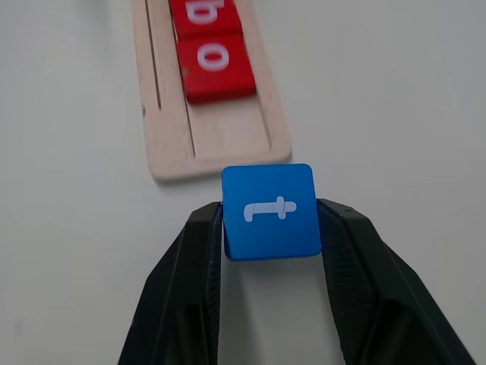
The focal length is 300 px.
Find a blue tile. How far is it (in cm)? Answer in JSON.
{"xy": [269, 199], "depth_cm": 9.6}
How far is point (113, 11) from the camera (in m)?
0.154
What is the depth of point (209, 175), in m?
0.129
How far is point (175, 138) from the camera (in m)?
0.130
